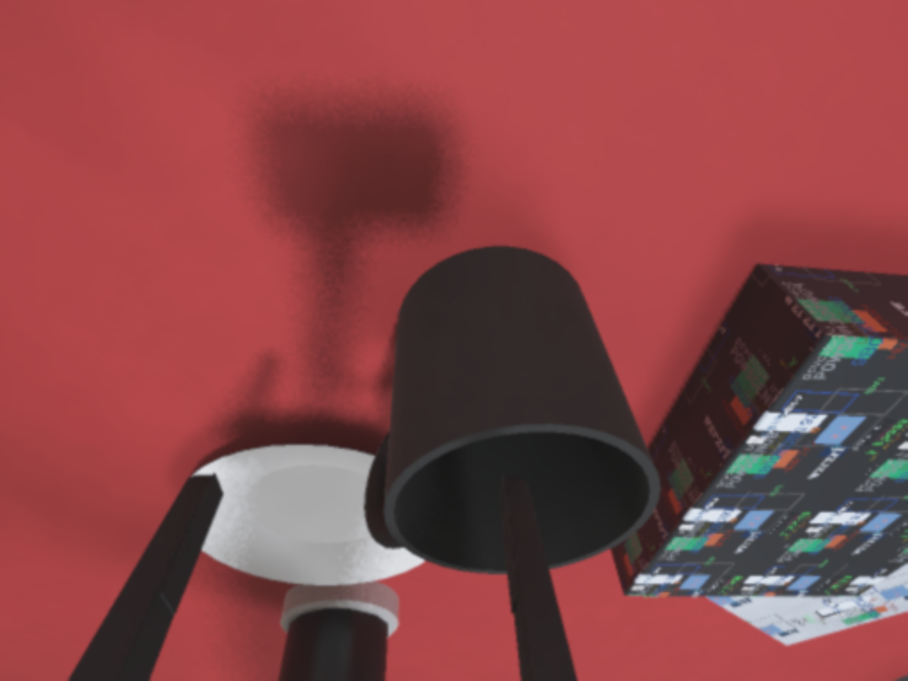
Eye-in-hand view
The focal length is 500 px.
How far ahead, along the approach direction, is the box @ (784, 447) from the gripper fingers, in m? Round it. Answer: I'd say 0.05 metres.
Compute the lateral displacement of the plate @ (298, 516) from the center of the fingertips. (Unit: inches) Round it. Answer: Just about 3 inches to the left.
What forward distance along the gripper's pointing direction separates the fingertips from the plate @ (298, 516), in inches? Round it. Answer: Approximately 4 inches.
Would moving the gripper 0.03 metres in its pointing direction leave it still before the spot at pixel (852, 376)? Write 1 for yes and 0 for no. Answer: 1
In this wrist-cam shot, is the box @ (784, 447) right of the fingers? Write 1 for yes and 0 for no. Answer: 1
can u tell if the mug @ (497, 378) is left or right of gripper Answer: Confirmed: right.
